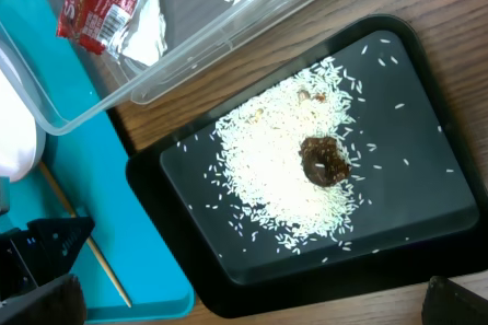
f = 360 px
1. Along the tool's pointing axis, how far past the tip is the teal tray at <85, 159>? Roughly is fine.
Estimated 12 inches.
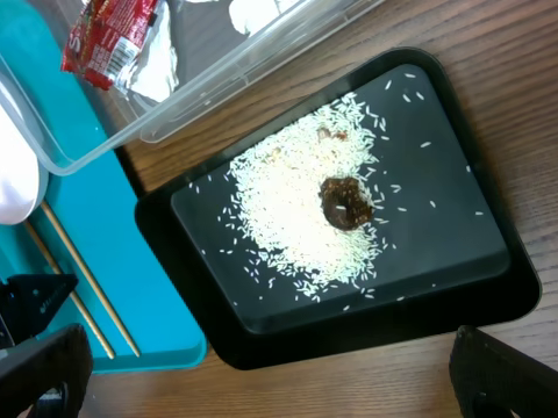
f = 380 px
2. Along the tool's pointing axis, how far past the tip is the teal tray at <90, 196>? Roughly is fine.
Estimated 12 inches.
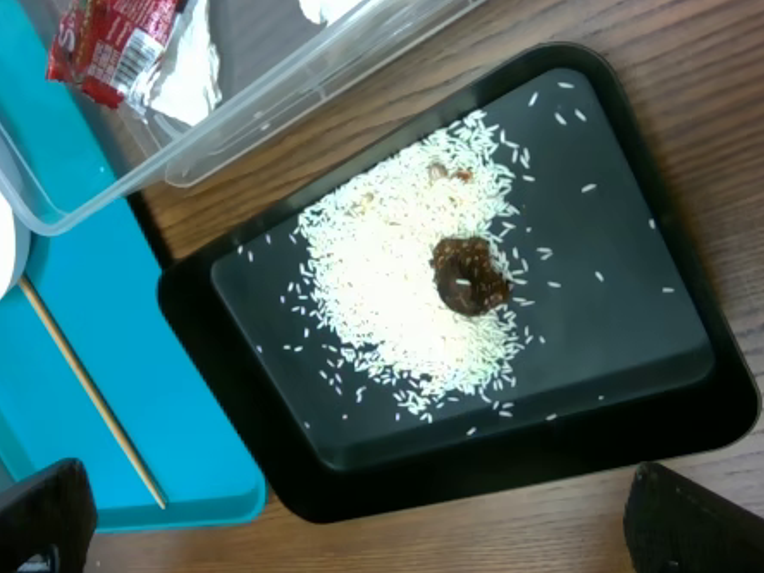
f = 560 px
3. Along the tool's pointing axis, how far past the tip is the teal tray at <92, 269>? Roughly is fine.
Estimated 12 inches.
